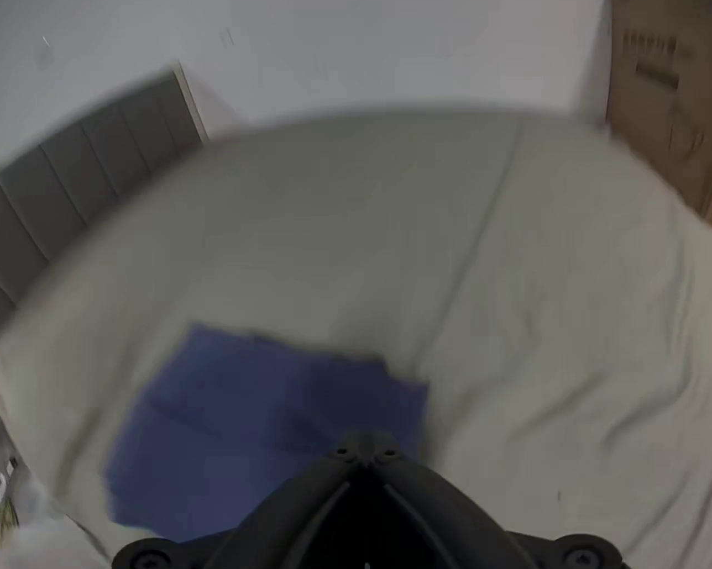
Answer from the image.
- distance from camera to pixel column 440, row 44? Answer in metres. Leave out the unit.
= 0.748
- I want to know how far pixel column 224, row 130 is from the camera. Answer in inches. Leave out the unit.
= 34.9
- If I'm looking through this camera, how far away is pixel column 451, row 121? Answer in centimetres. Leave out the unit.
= 53.8
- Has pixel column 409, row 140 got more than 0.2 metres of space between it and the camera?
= yep
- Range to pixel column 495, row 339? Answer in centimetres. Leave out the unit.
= 21.9
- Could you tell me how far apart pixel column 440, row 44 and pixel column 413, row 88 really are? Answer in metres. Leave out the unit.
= 0.177
